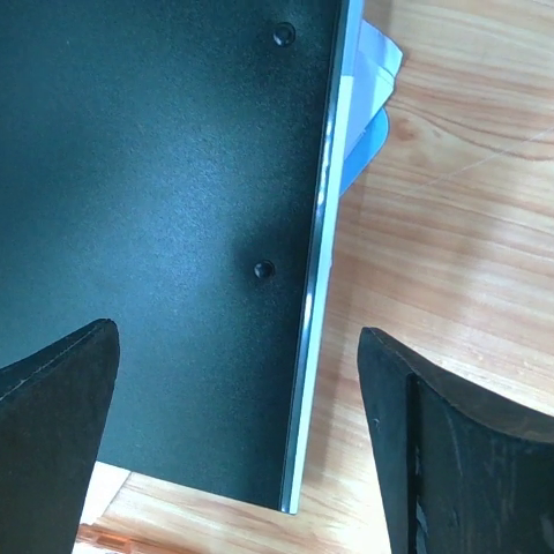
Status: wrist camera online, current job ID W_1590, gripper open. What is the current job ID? The current job ID is W_1590.
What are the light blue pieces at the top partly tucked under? The light blue pieces are partly under the dark panel.
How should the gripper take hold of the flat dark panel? Grip it by an edge
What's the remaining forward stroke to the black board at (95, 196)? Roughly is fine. about 83 mm
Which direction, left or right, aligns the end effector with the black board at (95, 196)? left
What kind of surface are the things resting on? A light wood-grain surface
